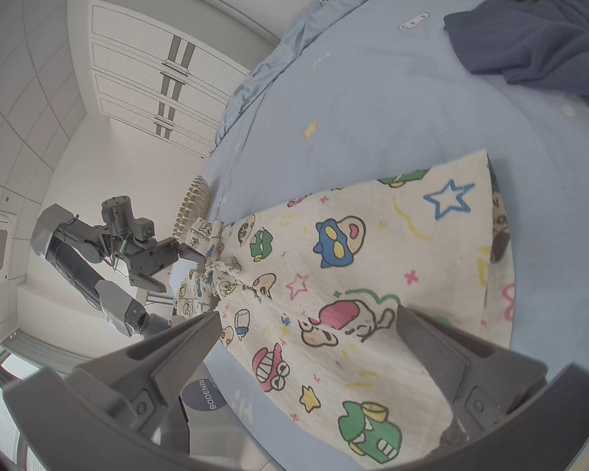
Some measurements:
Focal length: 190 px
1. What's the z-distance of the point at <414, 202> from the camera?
The depth is 10.3 centimeters.
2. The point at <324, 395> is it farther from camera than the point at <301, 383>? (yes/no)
no
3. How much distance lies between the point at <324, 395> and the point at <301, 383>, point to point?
I'd say 3.1 centimeters.
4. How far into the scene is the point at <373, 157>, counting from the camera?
It's 15.5 centimeters away.
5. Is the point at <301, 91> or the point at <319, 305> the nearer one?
The point at <319, 305>.
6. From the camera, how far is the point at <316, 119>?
Roughly 25.4 centimeters from the viewpoint.
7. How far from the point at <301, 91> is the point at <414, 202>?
Close to 37.4 centimeters.
